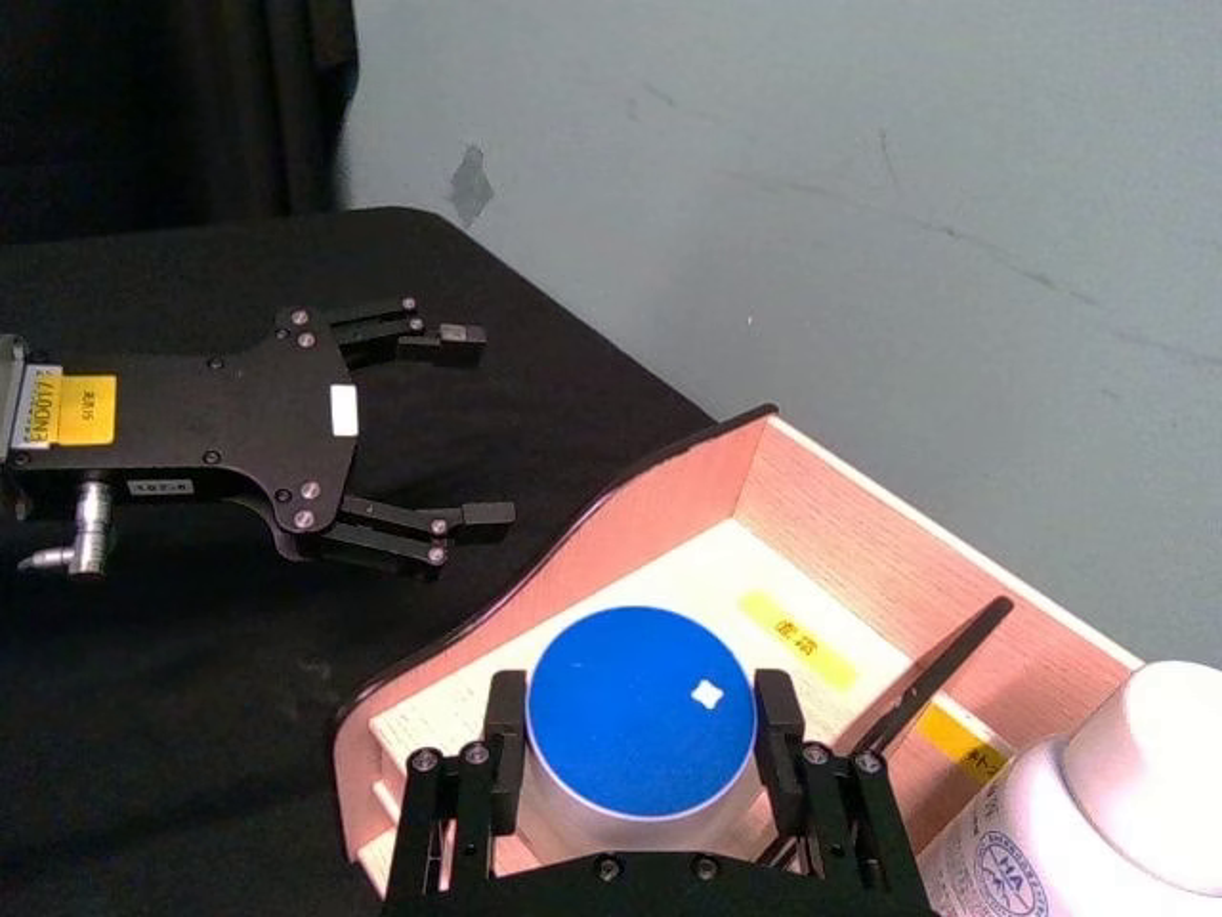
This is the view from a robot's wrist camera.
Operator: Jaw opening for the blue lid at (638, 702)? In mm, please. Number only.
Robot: 45
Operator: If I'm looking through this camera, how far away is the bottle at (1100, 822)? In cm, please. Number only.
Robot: 14.2
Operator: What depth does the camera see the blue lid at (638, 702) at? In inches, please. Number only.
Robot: 6.0
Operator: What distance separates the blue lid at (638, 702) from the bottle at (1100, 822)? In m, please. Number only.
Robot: 0.091
